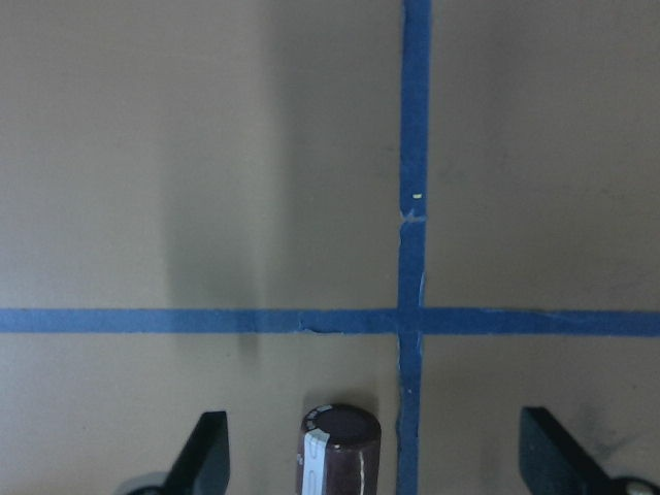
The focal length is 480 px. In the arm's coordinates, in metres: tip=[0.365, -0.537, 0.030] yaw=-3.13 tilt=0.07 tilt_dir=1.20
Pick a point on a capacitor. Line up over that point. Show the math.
Capacitor: pixel (340, 433)
Spot straight below the gripper: (366, 383)
Offset right in the image ~ -0.009 m
Offset up in the image ~ -0.009 m
Image right, in the arm's axes = (cos(yaw), sin(yaw)) = (cos(-3.13), sin(-3.13)) = (-1.000, -0.012)
Image up, in the arm's axes = (-sin(yaw), cos(yaw)) = (0.012, -1.000)
Move = offset right * image right + offset up * image up = -0.009 * (-1.000, -0.012) + (-0.009) * (0.012, -1.000) = (0.009, 0.009) m
Goal = tip + move = (0.365, -0.537) + (0.009, 0.009) = (0.374, -0.528) m
Distance to move = sqrt(0.009**2 + 0.009**2) = 0.013 m
Lined up before moving (within 0.02 m)? 0.013 < 0.02, so yes
